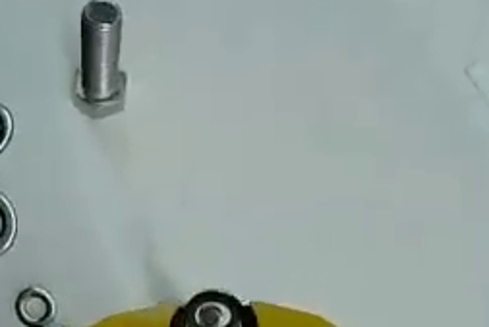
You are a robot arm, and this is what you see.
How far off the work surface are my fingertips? 6.3 cm
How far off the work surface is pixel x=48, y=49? 0.0 cm
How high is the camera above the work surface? 19.6 cm
